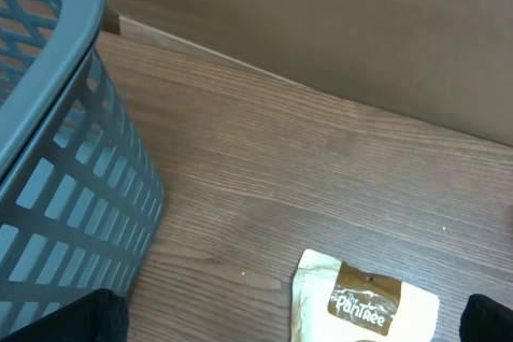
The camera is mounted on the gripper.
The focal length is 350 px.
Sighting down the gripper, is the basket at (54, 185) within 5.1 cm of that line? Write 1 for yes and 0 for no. 0
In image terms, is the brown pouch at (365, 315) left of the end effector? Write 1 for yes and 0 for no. 0
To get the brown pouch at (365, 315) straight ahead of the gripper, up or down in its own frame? You'd move down.
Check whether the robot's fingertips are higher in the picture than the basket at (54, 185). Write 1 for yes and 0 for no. 0.
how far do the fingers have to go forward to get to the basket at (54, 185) It's 9.7 cm.
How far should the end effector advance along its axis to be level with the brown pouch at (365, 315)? Around 19.2 cm forward.
